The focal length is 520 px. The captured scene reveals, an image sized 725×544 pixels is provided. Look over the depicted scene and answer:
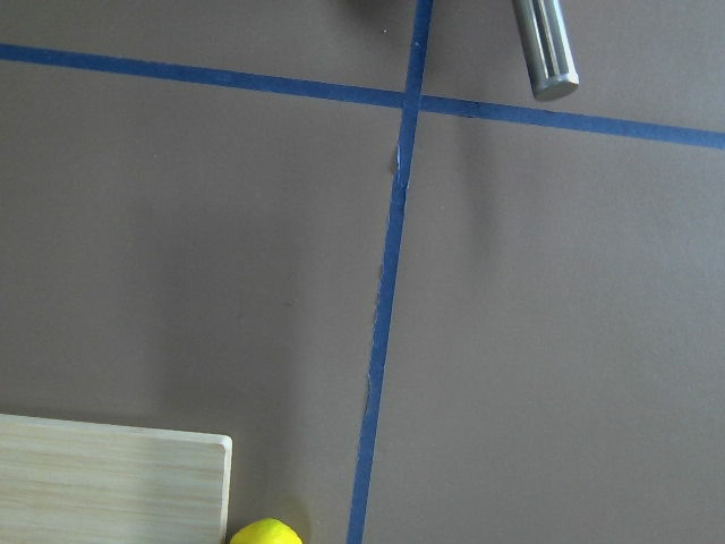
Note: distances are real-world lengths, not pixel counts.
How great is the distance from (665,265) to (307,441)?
26.0 centimetres

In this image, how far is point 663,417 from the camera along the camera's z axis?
34.3 centimetres

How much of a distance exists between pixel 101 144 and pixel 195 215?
76mm

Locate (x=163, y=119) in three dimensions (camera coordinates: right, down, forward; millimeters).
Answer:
(-129, -97, 337)

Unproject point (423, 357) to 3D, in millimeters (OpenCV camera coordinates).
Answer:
(39, 57, 342)

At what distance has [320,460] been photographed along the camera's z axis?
0.34 metres

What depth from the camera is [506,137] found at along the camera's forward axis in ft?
1.10

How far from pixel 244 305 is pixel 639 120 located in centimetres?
28.1

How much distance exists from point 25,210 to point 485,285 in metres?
0.30

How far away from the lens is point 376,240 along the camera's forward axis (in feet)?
1.11

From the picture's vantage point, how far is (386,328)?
0.34m

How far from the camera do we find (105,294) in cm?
34.1

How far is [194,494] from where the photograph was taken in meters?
0.33

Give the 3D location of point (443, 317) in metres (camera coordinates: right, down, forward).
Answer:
(0.052, 0.031, 0.341)

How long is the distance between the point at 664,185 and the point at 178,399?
34.5 centimetres

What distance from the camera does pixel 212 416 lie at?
34.4 cm

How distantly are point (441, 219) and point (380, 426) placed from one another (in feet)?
0.46

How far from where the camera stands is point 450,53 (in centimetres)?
33.4
